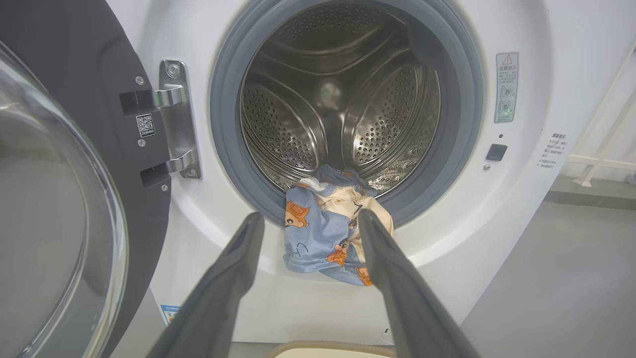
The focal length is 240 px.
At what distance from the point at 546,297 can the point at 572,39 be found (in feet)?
2.501

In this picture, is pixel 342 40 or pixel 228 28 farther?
pixel 342 40

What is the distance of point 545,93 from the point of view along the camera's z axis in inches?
10.50

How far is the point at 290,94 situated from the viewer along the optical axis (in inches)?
24.25

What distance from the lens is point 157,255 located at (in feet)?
0.920

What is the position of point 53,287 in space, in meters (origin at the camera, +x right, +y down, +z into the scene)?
(-0.212, 0.092, 0.181)

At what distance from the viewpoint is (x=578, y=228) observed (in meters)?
1.004

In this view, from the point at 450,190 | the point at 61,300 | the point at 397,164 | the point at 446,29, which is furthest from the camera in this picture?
the point at 397,164

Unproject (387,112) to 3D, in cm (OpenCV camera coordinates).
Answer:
(18.5, -15.8, 64.1)

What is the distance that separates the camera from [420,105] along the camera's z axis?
0.616 metres

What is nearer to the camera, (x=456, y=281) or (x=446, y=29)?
(x=446, y=29)

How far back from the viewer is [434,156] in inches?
13.81

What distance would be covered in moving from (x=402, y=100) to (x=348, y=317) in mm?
513

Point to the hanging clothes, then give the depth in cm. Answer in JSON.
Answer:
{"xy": [318, 244], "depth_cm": 30.5}

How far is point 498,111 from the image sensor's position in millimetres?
290

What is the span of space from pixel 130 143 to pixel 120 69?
0.064 m

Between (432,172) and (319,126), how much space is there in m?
0.376

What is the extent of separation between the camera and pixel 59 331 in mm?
181
